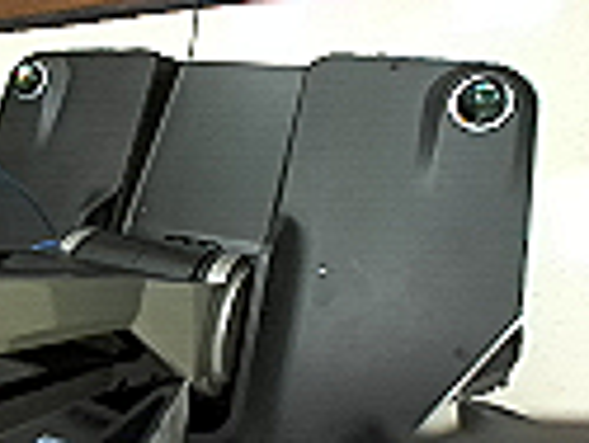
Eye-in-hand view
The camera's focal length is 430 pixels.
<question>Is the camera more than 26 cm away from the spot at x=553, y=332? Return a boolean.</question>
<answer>true</answer>
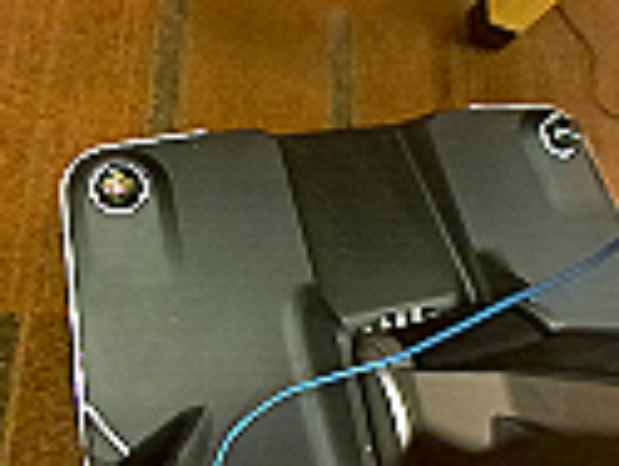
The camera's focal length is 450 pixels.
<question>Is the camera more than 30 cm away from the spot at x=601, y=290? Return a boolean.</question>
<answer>true</answer>
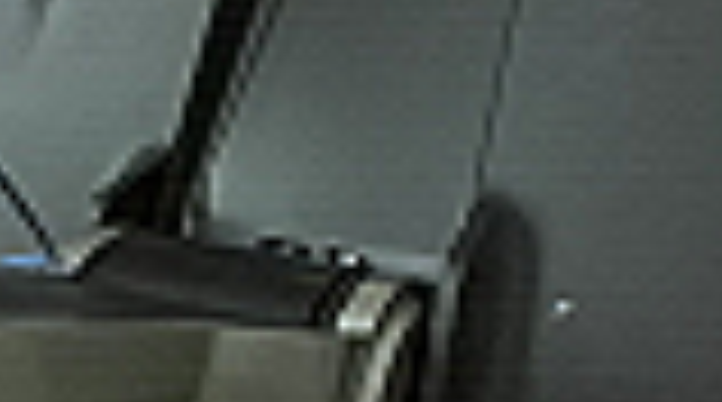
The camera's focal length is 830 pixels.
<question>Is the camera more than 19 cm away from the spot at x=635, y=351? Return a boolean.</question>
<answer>true</answer>
